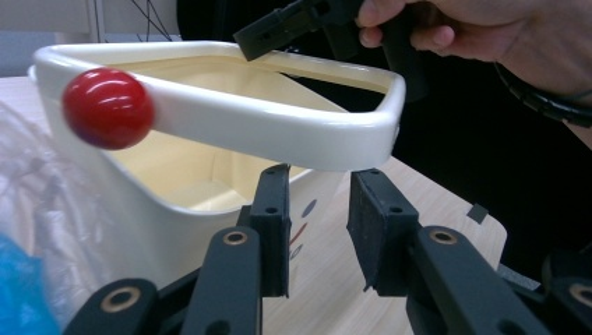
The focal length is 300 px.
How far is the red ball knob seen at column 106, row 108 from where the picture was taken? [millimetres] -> 95 mm or so.
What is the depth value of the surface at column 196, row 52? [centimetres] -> It's roughly 23.7 cm from the lens.
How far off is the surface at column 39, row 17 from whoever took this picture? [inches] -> About 50.9 in from the camera.
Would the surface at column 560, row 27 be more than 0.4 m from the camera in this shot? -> no
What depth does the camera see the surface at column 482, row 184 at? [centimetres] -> Estimated at 90.1 cm.
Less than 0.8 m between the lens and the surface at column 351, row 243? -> yes
